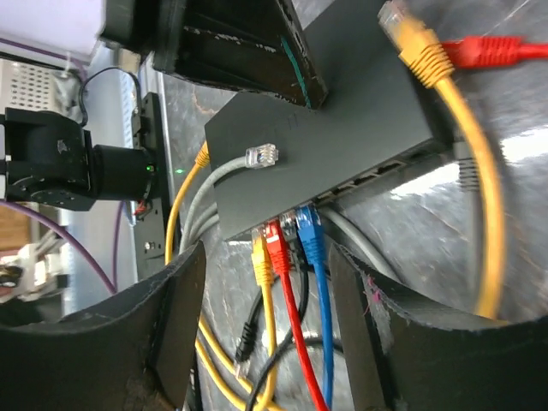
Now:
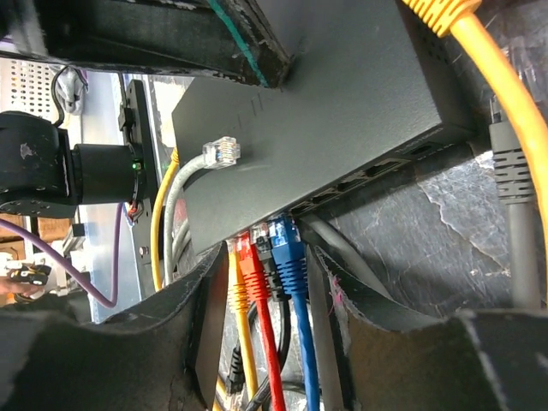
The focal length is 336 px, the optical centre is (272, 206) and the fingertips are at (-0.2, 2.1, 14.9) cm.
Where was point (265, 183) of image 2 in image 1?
[296, 180]
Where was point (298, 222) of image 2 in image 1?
[317, 211]
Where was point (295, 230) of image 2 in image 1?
[317, 216]
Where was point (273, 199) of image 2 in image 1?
[302, 191]
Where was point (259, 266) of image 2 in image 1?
[285, 246]
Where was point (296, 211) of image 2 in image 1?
[318, 201]
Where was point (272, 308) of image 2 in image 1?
[293, 279]
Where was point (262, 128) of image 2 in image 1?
[296, 139]
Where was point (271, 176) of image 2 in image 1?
[301, 174]
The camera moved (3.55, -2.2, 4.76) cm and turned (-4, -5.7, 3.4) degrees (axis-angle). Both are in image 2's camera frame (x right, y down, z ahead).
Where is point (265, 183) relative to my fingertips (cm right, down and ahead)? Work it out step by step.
Same point in image 1: (296, 180)
Lens distortion: small
Corrected for the turn = (296, 180) rotated by (4, 5.7, -3.4) degrees = (328, 153)
Disparity in x = 328 - 265 = 63 px
Pixels from centre = 328 - 272 = 56 px
Depth = (focal length * move right - pixels from centre * move ahead) / disparity = (336 * 3.55 - 56 * 4.76) / 63 = (1192.8 - 266.56) / 63 = 926.24 / 63 = 14.7 cm
Right of the camera = (x - centre x) * depth / focal length = (265 - 272) * 14.7 / 336 = -0.3 cm
Down from the camera = (y - centre y) * depth / focal length = (183 - 206) * 14.7 / 336 = -1.0 cm
Offset = (right, down, depth) - fingertips = (-0.3, -1.0, 14.7) - (-0.2, 2.1, 14.9) = (-0.1, -3.1, -0.2) cm
Between the fingers? no
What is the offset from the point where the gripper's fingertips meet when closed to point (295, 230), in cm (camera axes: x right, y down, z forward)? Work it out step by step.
Same point in image 1: (317, 216)
Lens distortion: small
Corrected for the turn = (317, 216) rotated by (4, 5.7, -3.4) degrees = (351, 189)
Disparity in x = 351 - 295 = 56 px
Pixels from centre = 351 - 272 = 79 px
Depth = (focal length * move right - pixels from centre * move ahead) / disparity = (336 * 3.55 - 79 * 4.76) / 56 = (1192.8 - 376.04) / 56 = 816.76 / 56 = 14.6 cm
Right of the camera = (x - centre x) * depth / focal length = (295 - 272) * 14.6 / 336 = 1.0 cm
Down from the camera = (y - centre y) * depth / focal length = (230 - 206) * 14.6 / 336 = 1.0 cm
Offset = (right, down, depth) - fingertips = (1.0, 1.0, 14.6) - (-0.2, 2.1, 14.9) = (1.2, -1.1, -0.3) cm
Between the fingers? maybe
